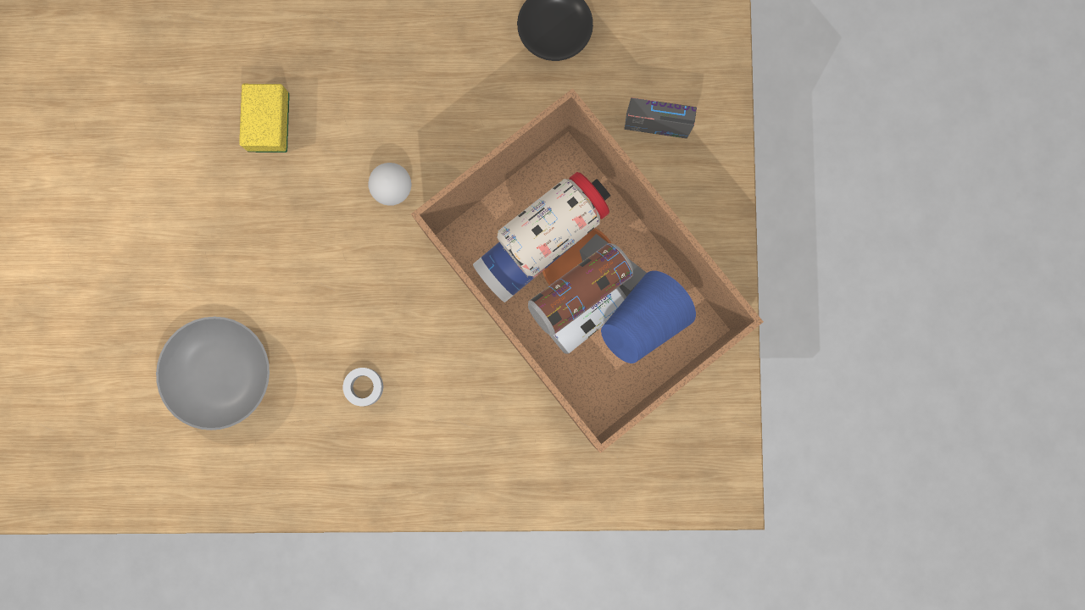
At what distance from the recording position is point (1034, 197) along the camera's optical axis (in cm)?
224.3

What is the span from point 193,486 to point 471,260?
49.8 cm

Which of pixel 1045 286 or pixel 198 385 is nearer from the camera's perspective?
pixel 198 385

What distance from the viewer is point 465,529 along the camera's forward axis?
1.398 meters

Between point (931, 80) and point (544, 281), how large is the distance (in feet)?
4.262

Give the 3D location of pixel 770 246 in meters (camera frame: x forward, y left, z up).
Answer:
(2.234, -0.504, 0.130)

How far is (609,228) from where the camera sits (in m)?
1.433

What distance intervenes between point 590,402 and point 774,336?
3.021 feet

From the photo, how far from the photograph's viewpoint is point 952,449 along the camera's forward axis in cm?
219.2

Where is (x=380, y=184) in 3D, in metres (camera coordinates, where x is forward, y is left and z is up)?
(1.384, 0.223, 0.166)

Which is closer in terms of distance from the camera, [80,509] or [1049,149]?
[80,509]

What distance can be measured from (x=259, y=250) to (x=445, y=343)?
0.972 ft

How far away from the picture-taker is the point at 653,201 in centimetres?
128.6

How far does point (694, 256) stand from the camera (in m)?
1.296

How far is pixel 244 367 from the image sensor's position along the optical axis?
141.5cm

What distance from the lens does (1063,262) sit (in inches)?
87.78

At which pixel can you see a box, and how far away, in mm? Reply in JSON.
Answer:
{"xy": [659, 118], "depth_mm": 1377}
